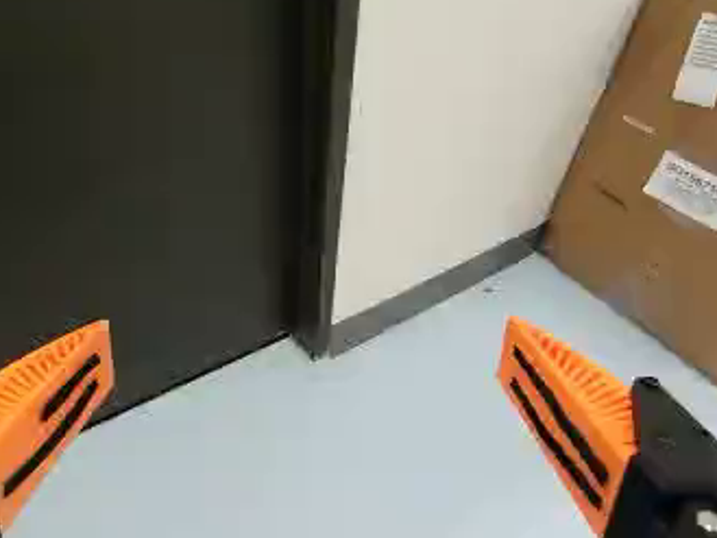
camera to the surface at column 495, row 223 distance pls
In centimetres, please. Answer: 125.7
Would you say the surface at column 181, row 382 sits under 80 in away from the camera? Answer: Yes
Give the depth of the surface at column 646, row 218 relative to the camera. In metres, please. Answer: 1.176
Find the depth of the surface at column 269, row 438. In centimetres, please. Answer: 103.5
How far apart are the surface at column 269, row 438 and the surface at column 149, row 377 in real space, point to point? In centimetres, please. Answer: 26.6
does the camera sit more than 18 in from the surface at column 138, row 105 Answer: Yes
